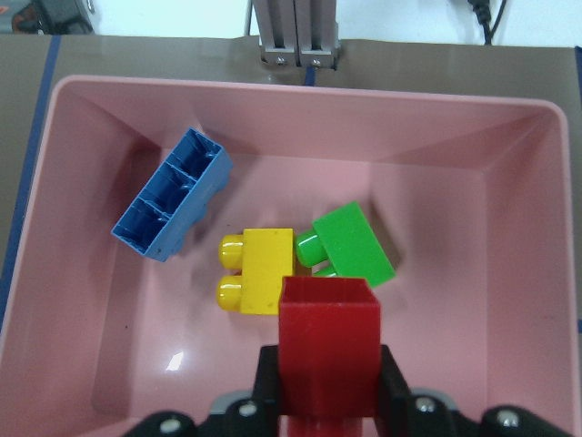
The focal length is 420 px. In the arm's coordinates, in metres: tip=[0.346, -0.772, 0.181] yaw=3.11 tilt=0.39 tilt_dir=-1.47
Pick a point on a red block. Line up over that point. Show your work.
Red block: pixel (328, 314)
Spot straight below the gripper: (323, 370)
Offset right in the picture: about 0.002 m
Offset up in the picture: about 0.018 m
Picture right, in the arm's axes = (cos(yaw), sin(yaw)) = (cos(3.11), sin(3.11)) = (-1.000, 0.032)
Picture up, in the arm's axes = (-sin(yaw), cos(yaw)) = (-0.032, -1.000)
Move = offset right * picture right + offset up * picture up = 0.002 * (-1.000, 0.032) + 0.018 * (-0.032, -1.000) = (-0.003, -0.018) m
New position = tip + move = (0.346, -0.772) + (-0.003, -0.018) = (0.343, -0.790) m
Distance to move = sqrt((-0.003)^2 + (-0.018)^2) = 0.018 m
Lined up to begin with (within 0.02 m)? 0.018 < 0.02, so yes
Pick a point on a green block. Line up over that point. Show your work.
Green block: pixel (342, 238)
Spot straight below the gripper: (323, 370)
Offset right in the picture: about 0.017 m
Offset up in the picture: about 0.082 m
Picture right, in the arm's axes = (cos(yaw), sin(yaw)) = (cos(3.11), sin(3.11)) = (-1.000, 0.032)
Picture up, in the arm's axes = (-sin(yaw), cos(yaw)) = (-0.032, -1.000)
Move = offset right * picture right + offset up * picture up = 0.017 * (-1.000, 0.032) + 0.082 * (-0.032, -1.000) = (-0.020, -0.081) m
New position = tip + move = (0.346, -0.772) + (-0.020, -0.081) = (0.326, -0.853) m
Distance to move = sqrt((-0.020)^2 + (-0.081)^2) = 0.083 m
Lined up to begin with (within 0.02 m)? 0.083 >= 0.02, so no
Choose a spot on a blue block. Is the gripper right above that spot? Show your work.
Blue block: pixel (168, 205)
Spot straight below the gripper: (323, 370)
Offset right in the picture: about -0.116 m
Offset up in the picture: about 0.113 m
Picture right, in the arm's axes = (cos(yaw), sin(yaw)) = (cos(3.11), sin(3.11)) = (-1.000, 0.032)
Picture up, in the arm's axes = (-sin(yaw), cos(yaw)) = (-0.032, -1.000)
Move = offset right * picture right + offset up * picture up = -0.116 * (-1.000, 0.032) + 0.113 * (-0.032, -1.000) = (0.112, -0.117) m
New position = tip + move = (0.346, -0.772) + (0.112, -0.117) = (0.458, -0.889) m
Distance to move = sqrt(0.112^2 + (-0.117)^2) = 0.162 m
Lined up (within 0.02 m)? 0.162 >= 0.02, so no
